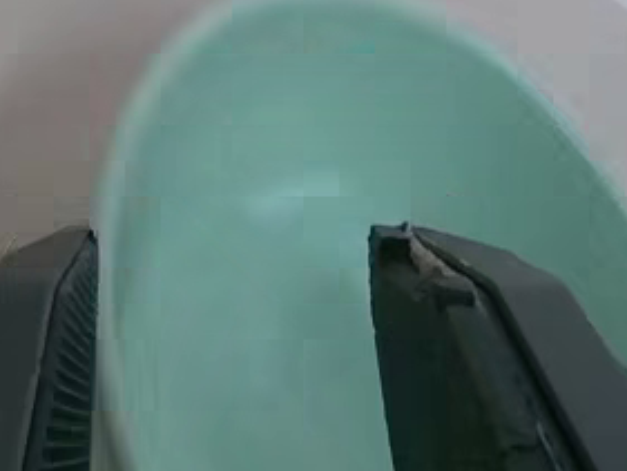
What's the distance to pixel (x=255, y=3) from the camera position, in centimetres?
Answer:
15.3 cm.
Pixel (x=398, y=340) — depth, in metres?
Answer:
Pixel (x=398, y=340) sits about 0.092 m away.
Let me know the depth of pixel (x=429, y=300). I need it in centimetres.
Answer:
It's about 8.2 cm away.
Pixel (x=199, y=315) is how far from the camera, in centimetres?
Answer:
About 15.7 cm from the camera.
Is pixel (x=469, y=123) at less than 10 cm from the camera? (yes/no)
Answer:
no
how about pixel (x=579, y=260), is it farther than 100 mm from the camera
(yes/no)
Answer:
yes
